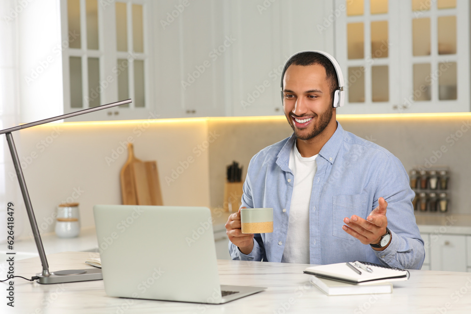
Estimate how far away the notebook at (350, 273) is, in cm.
134.9
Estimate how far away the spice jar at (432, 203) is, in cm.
380.9
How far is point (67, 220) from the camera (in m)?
3.19
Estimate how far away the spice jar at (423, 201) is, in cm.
381.6
